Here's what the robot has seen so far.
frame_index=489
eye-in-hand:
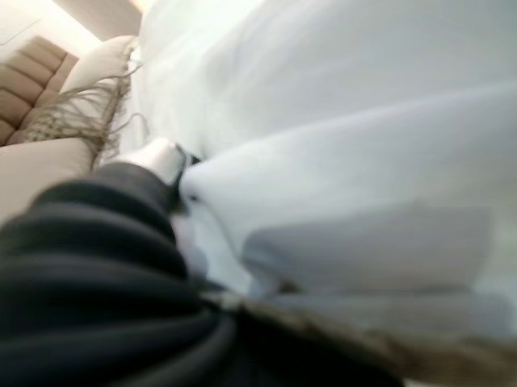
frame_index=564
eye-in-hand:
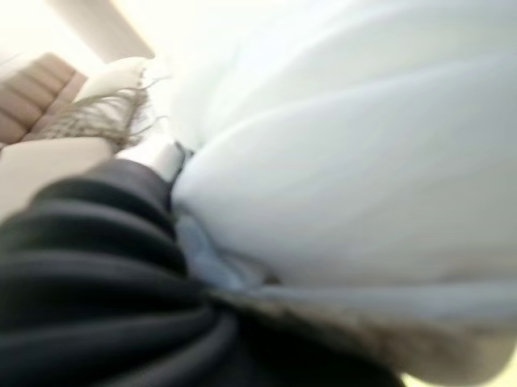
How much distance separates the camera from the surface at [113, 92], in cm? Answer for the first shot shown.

106.6 centimeters

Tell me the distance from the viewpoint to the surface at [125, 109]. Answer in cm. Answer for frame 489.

94.4 centimeters

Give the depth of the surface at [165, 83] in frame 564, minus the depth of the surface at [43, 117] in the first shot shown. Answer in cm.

20.1 centimeters

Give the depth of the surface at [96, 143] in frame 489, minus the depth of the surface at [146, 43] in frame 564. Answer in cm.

-189.3 centimeters

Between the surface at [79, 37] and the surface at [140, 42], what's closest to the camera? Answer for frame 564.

The surface at [79, 37]

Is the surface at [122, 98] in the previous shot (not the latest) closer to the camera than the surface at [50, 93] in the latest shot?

Yes

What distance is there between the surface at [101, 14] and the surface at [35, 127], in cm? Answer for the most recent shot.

168.6 centimeters

